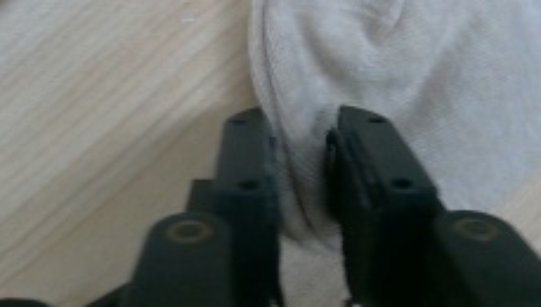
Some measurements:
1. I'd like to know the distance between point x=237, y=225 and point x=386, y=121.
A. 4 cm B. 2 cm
A. 4 cm
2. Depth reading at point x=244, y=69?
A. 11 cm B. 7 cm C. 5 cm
A. 11 cm
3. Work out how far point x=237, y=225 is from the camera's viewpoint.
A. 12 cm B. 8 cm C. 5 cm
B. 8 cm
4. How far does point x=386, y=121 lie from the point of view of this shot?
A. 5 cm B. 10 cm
B. 10 cm
